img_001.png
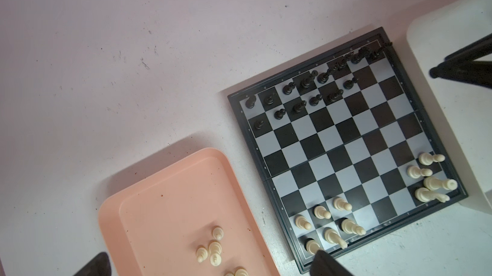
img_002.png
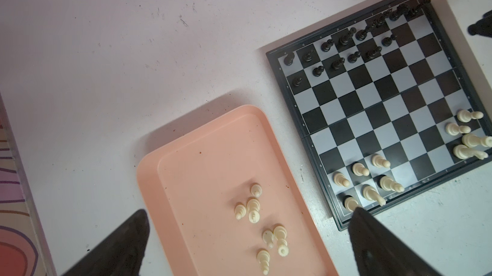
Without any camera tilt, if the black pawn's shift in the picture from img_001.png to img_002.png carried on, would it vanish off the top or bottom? top
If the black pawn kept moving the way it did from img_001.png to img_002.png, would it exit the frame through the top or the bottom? the top
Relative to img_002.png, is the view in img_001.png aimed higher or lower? higher
